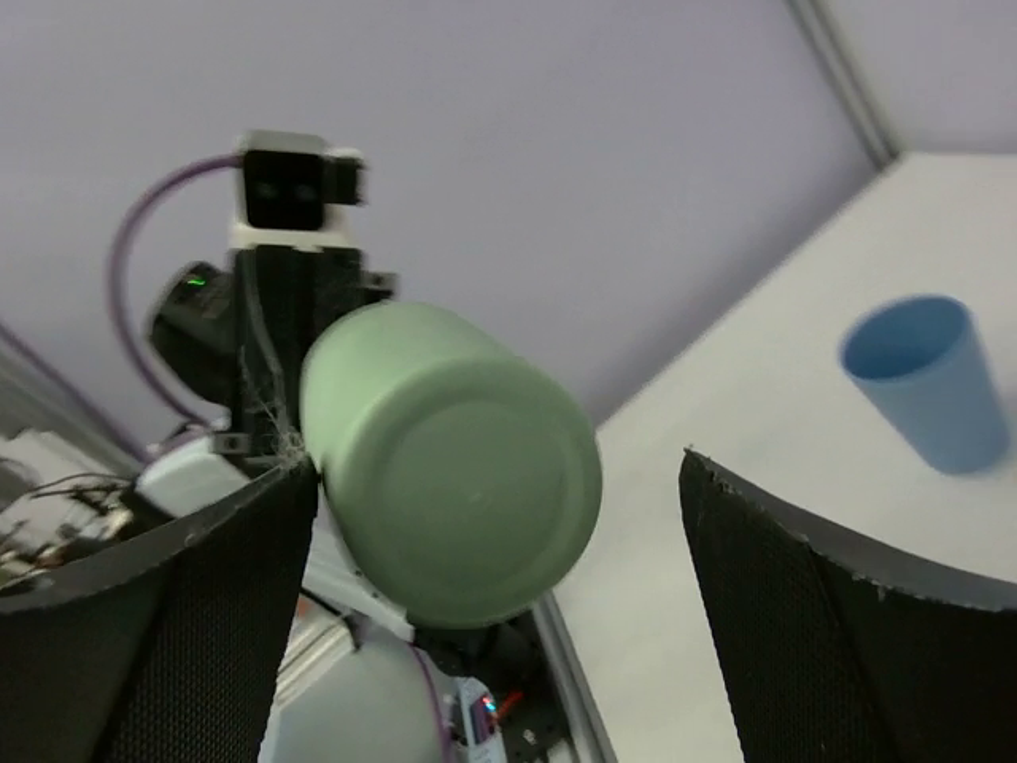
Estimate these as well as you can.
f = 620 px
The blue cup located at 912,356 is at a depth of 49 centimetres.
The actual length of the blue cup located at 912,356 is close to 14 centimetres.
